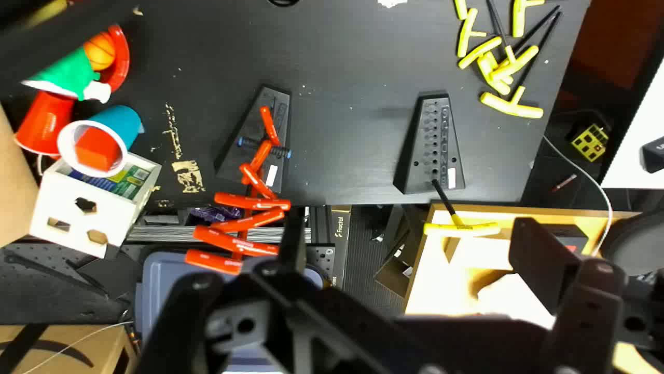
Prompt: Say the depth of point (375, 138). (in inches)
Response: 30.2 in.

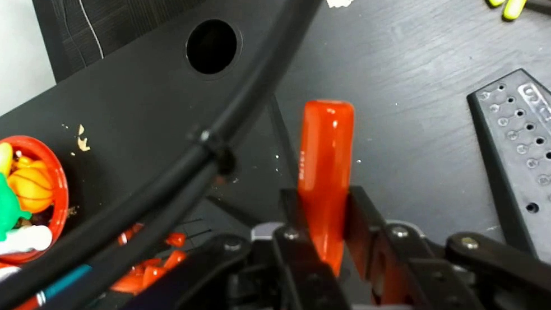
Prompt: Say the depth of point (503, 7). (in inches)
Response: 18.0 in.

